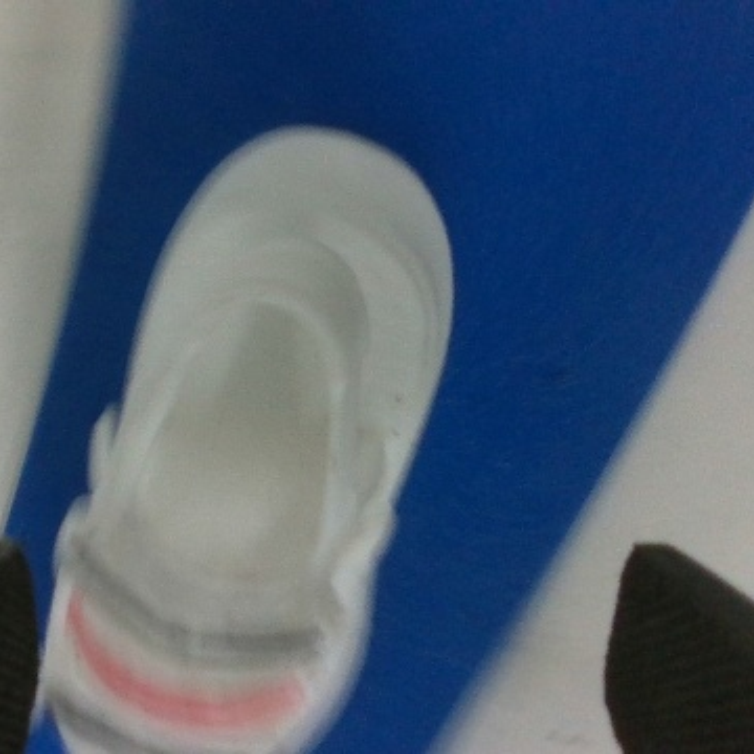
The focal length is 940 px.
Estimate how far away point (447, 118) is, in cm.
15.3
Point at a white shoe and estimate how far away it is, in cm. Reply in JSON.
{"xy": [225, 537], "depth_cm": 17.6}
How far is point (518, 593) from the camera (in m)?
0.172
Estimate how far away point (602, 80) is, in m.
0.148
